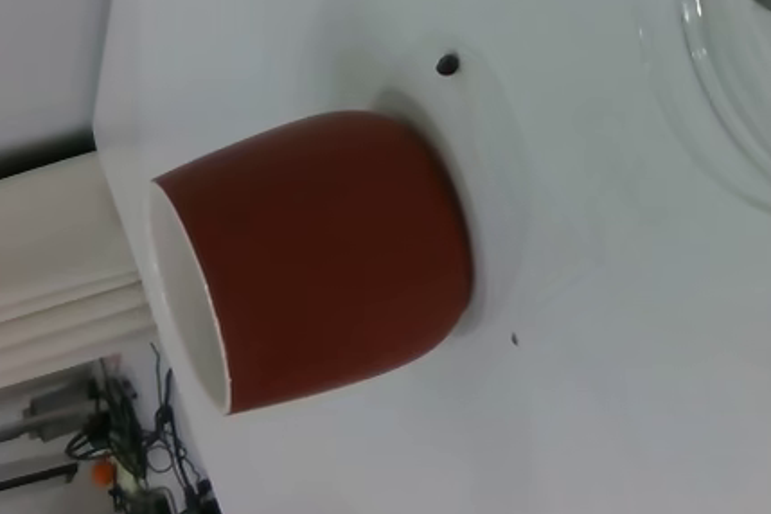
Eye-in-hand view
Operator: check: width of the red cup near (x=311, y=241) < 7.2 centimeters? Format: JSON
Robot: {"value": false}
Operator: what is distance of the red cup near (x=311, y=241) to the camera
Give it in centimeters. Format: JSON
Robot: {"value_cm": 33.8}
